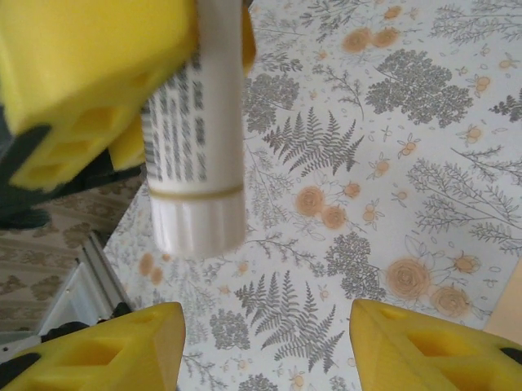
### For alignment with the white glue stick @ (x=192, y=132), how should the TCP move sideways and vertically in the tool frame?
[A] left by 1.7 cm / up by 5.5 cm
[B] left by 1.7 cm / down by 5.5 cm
A

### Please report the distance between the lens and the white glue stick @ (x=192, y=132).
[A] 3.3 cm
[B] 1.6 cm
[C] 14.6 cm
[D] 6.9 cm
D

